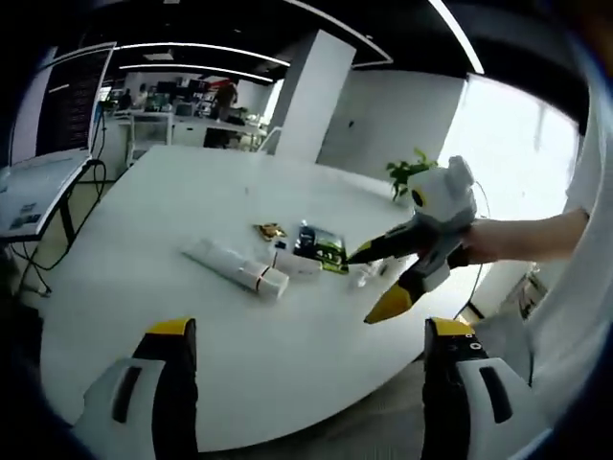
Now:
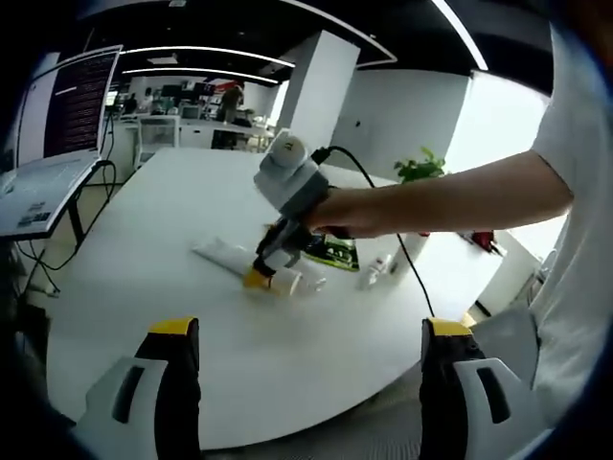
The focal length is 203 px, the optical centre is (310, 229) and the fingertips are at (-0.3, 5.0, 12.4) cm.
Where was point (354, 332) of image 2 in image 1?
[345, 334]
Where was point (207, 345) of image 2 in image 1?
[204, 346]
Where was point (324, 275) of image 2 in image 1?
[313, 277]
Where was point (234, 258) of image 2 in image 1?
[222, 260]
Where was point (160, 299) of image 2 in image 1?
[152, 300]
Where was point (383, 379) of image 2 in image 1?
[376, 380]
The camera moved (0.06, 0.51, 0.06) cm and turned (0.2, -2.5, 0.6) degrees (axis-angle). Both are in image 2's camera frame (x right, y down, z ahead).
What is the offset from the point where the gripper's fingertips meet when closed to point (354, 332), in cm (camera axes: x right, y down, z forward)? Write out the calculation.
In image 1: (345, 334)
Lens distortion: too large to triangulate
Depth by eye ≈ 26.7 cm
Right of the camera ≈ 6.5 cm
Down from the camera ≈ 15.1 cm
From the fingertips = (right, down, depth) - fingertips = (6.5, 15.1, 26.7) - (-0.3, 5.0, 12.4) = (6.8, 10.1, 14.3) cm
Would closing now pinch that exact spot? no
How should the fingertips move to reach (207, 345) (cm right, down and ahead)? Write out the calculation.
In image 1: (204, 346)
Lens distortion: too large to triangulate
Depth by eye ≈ 18.7 cm
Right of the camera ≈ -12.1 cm
Down from the camera ≈ 13.6 cm
From the fingertips = (right, down, depth) - fingertips = (-12.1, 13.6, 18.7) - (-0.3, 5.0, 12.4) = (-11.8, 8.6, 6.3) cm
Would closing now pinch that exact spot? no
